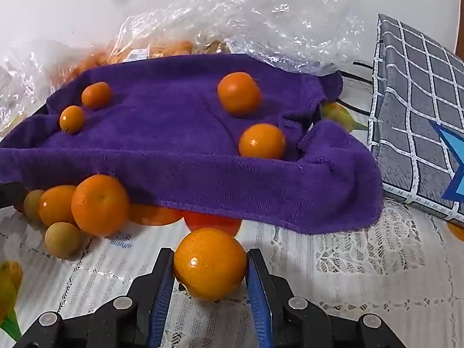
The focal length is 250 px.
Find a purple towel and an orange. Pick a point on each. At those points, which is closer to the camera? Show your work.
Purple towel: at (165, 135), depth ~ 22.4 cm
Orange: at (208, 259), depth ~ 10.3 cm
Comparison: 10.3 < 22.4
Closer: orange
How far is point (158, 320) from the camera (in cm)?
7.9
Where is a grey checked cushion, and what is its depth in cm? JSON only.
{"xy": [408, 62], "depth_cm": 20.1}
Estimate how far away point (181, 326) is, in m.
0.115
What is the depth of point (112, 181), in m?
0.155
